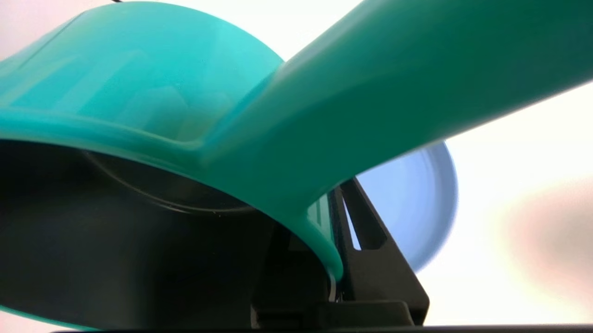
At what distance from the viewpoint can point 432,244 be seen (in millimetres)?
287

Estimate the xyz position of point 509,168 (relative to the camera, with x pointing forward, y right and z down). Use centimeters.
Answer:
(26.6, 19.2, 0.0)

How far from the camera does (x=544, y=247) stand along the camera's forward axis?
26.1 cm

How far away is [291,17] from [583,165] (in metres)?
0.306

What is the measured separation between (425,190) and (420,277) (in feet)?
0.289

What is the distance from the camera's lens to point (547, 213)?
259mm

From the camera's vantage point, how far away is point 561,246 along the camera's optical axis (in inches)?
10.11

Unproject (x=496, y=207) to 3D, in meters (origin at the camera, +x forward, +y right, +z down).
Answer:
(0.271, 0.184, 0.036)

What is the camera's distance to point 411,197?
28.9cm

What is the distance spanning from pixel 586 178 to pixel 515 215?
60 millimetres

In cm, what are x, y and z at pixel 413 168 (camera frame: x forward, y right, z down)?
(28.7, 11.4, 0.0)

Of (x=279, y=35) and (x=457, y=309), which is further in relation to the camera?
(x=279, y=35)

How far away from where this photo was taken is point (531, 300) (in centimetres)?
26.6

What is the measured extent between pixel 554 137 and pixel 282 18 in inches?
11.20

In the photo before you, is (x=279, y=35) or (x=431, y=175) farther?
(x=279, y=35)

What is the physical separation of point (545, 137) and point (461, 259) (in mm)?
130

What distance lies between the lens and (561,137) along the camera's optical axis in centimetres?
25.3

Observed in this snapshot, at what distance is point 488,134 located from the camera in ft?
0.885

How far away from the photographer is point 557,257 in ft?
0.847

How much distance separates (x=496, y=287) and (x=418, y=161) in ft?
0.450
